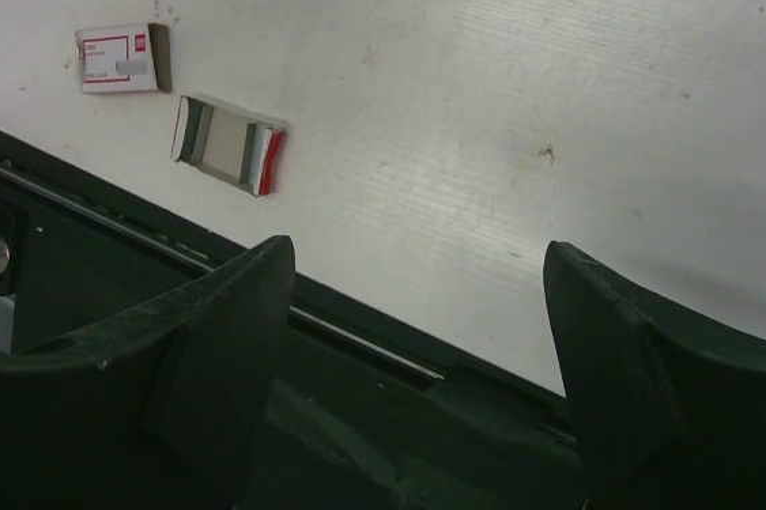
- How wide is the box seen at (124, 60), for grasping purposes in cm? A rough figure will do.
- 4 cm.
- Tell me the distance from the camera to the box seen at (124, 60). Give it in cm. A rough figure will do.
- 32 cm.
